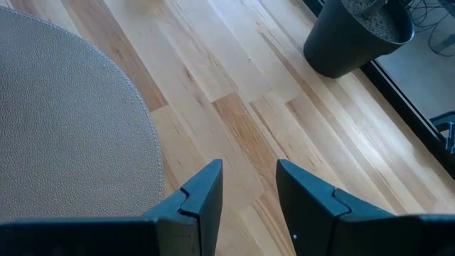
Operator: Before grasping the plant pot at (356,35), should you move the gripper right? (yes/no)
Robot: Yes
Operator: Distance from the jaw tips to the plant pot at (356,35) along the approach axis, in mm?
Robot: 200 millimetres more.
